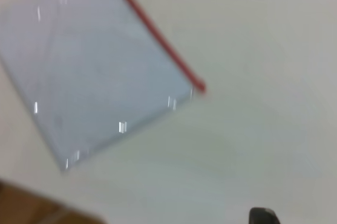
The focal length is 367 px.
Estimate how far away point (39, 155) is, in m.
0.507
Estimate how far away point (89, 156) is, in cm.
50.8
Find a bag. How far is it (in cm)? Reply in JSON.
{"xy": [89, 69], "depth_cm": 56.4}
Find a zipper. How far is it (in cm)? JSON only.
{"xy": [155, 35], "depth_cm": 59.6}
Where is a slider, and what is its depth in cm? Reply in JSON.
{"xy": [199, 88], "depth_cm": 55.7}
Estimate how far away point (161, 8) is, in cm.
61.9
